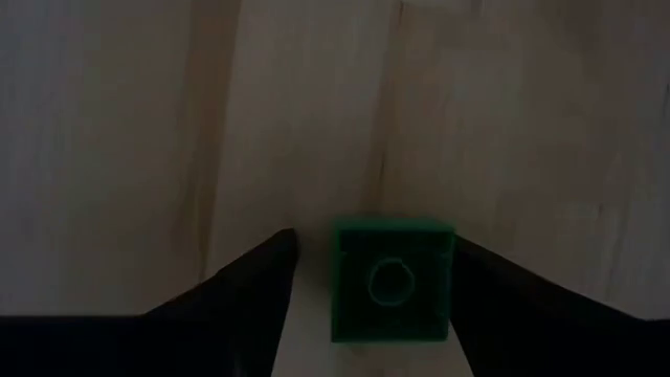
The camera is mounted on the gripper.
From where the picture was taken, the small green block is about 0.086 metres away.
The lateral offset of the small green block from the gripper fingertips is 0.004 metres to the right.
